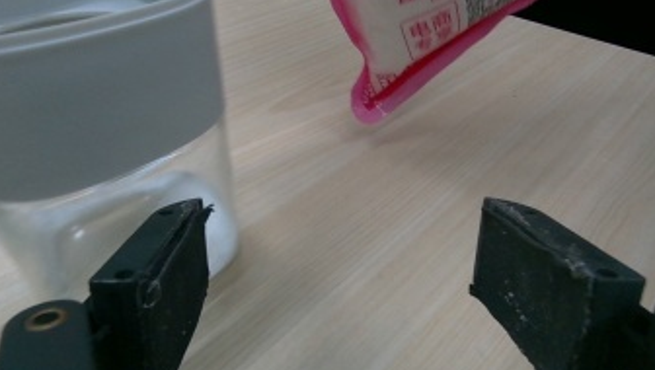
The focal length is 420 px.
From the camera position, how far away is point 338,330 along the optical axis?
0.150m

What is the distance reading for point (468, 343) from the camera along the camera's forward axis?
15.0 centimetres

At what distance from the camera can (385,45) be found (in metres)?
0.196

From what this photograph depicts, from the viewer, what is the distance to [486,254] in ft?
0.321

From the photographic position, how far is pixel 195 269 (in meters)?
0.090

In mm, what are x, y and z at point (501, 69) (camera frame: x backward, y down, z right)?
(-321, -86, 129)

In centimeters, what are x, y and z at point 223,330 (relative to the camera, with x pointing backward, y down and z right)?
(-14.6, 5.1, -3.7)

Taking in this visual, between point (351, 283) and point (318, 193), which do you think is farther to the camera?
point (318, 193)

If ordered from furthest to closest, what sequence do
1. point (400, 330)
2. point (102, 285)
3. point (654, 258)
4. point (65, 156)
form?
point (654, 258) → point (400, 330) → point (65, 156) → point (102, 285)

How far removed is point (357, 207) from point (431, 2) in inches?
3.72

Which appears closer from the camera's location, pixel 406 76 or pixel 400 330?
pixel 400 330

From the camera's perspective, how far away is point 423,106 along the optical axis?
0.274m

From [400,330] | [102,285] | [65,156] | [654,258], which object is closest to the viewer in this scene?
[102,285]

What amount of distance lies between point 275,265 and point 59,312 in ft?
0.359

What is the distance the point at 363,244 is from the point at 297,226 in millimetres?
30

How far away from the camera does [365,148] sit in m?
0.235

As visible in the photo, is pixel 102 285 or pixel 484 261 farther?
pixel 484 261

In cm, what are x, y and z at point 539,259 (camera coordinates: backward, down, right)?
(-8.0, 1.4, 3.9)

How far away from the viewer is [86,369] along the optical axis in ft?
0.170

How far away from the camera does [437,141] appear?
0.801 ft

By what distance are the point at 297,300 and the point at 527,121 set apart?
19.1 cm

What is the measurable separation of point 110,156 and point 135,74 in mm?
20

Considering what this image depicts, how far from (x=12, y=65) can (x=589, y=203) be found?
0.233 metres
